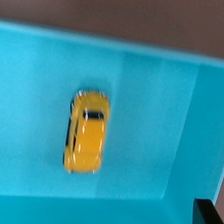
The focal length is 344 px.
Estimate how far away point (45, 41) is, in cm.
38.0
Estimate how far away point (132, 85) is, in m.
0.422
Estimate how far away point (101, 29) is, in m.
0.397
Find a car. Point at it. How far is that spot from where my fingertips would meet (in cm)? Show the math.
Where the fingertips would meet: pixel (92, 205), depth ≈ 16.4 cm
Car: pixel (87, 131), depth ≈ 39.0 cm
Ahead = object depth - fingertip depth = 39.0 - 16.4 = 22.6 cm
Right of the fingertips ≈ -2.0 cm
Down from the fingertips ≈ 0.1 cm
Straight-line distance = sqrt(ahead^2 + right^2 + down^2) = sqrt(22.6^2 + (-2.0)^2 + 0.1^2) = 22.7 cm
